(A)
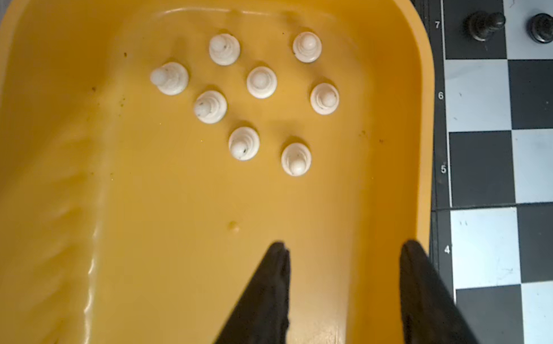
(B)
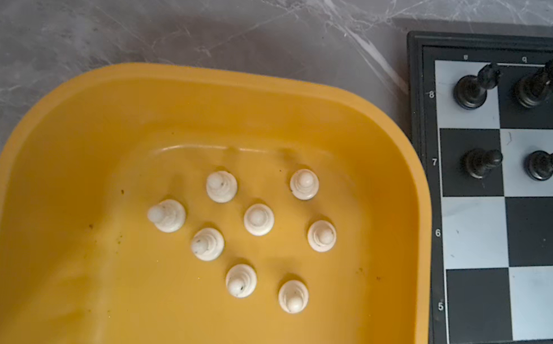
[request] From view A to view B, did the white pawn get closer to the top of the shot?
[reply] no
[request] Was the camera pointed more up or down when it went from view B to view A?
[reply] down
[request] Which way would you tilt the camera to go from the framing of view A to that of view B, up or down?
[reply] up
